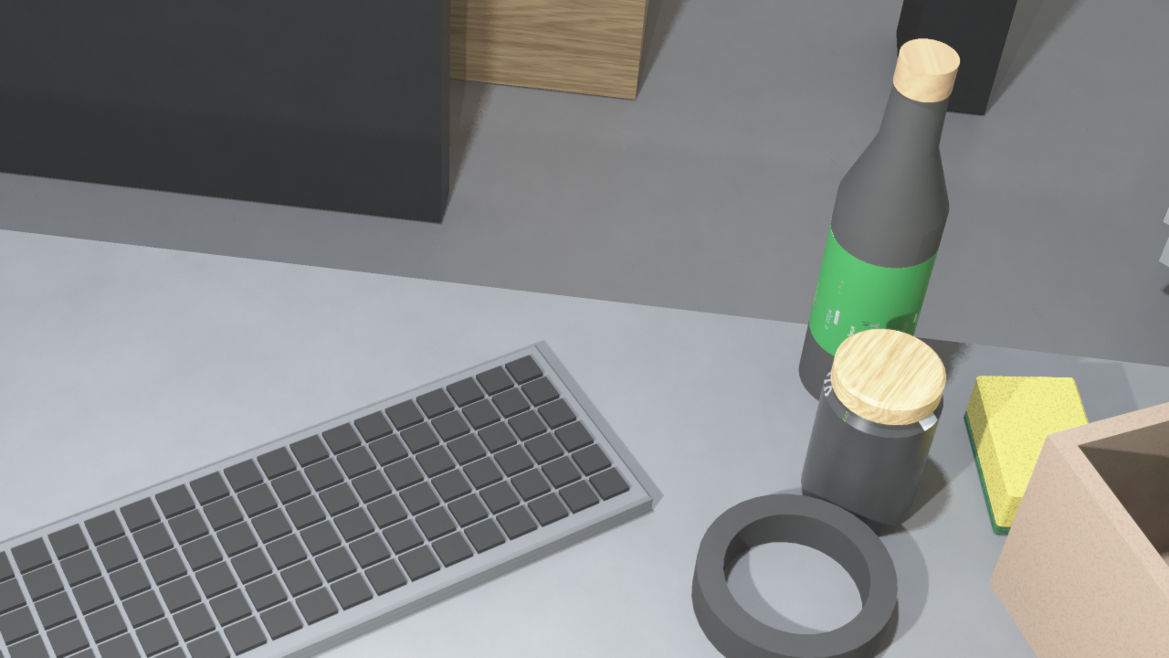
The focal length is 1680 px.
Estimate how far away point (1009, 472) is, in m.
0.903
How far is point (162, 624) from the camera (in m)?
0.824
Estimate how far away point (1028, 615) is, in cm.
86.3
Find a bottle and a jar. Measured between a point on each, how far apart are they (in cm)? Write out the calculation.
Bottle: at (886, 217), depth ~ 87.5 cm
Jar: at (875, 426), depth ~ 85.2 cm
Gap in the image plane ~ 10.8 cm
Depth gap = 87.5 - 85.2 = 2.3 cm
Total distance = sqrt(gap in the image plane**2 + depth gap**2) = sqrt(10.8**2 + 2.3**2) = 11.0 cm
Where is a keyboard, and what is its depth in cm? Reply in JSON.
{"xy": [325, 527], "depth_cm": 87.2}
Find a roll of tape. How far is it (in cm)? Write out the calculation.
Position in the image: (809, 531)
Edge pixels: (693, 575), (896, 575)
Size in pixels = 896 - 693 = 203 px
Real size ~ 10.5 cm
Distance = focal length * real size / size in pixels = 1680 * 10.5 / 203 = 86.9 cm
